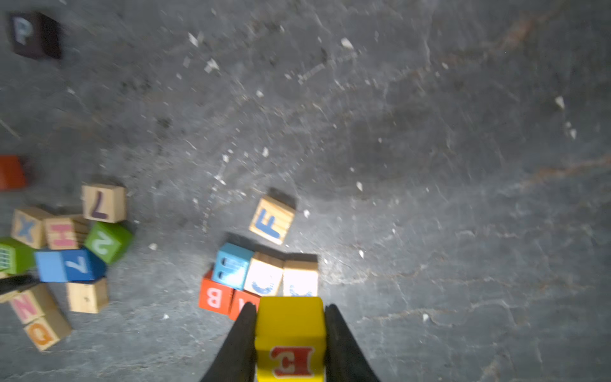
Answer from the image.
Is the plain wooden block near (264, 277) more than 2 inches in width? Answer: nope
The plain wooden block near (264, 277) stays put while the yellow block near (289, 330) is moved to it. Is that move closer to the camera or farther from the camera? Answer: farther
